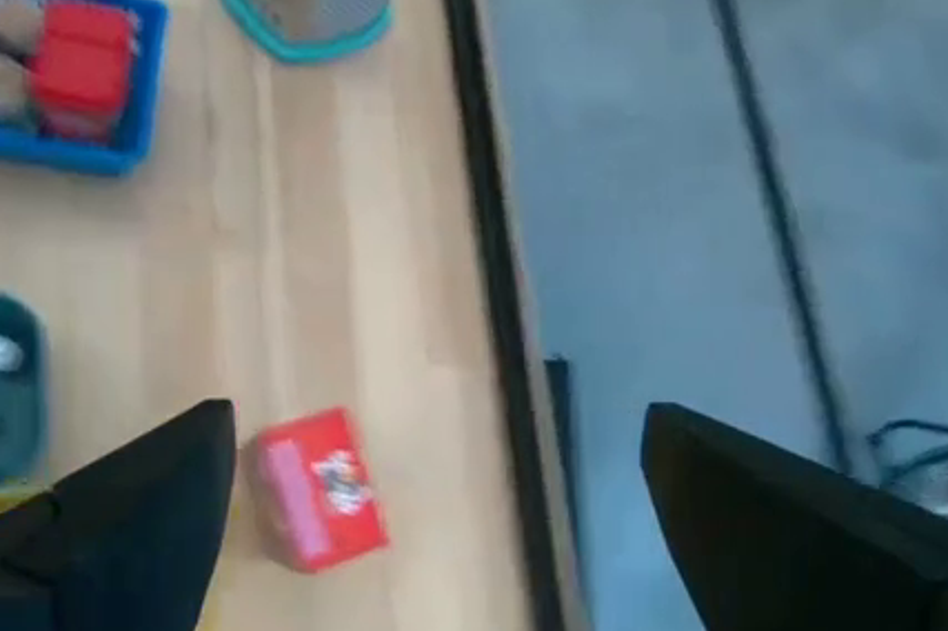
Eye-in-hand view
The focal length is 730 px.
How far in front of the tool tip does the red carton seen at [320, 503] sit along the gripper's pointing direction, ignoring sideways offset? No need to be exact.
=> The red carton seen at [320, 503]: 19 cm.
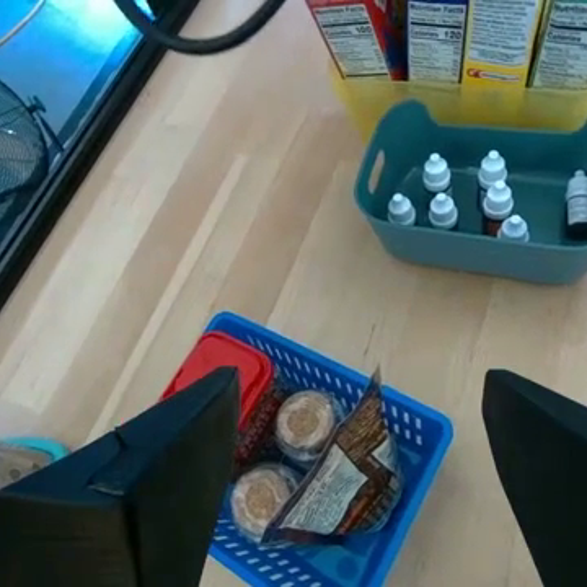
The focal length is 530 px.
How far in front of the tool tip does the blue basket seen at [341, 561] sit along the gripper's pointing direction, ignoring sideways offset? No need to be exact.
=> The blue basket seen at [341, 561]: 13 cm.
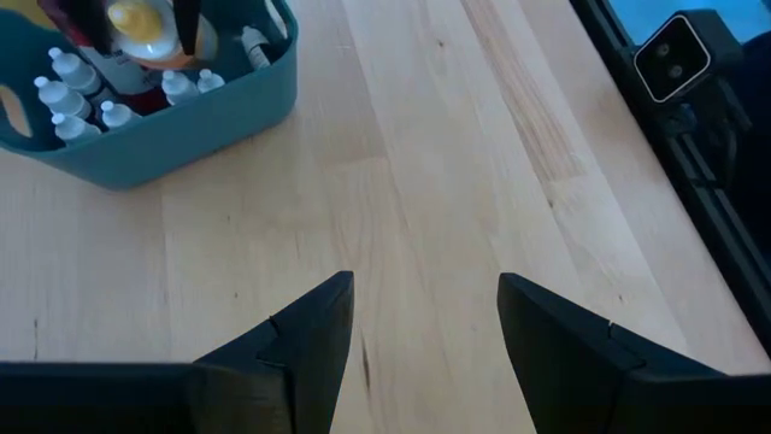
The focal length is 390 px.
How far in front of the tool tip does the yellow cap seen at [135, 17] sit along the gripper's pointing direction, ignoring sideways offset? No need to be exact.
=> The yellow cap seen at [135, 17]: 7 cm.
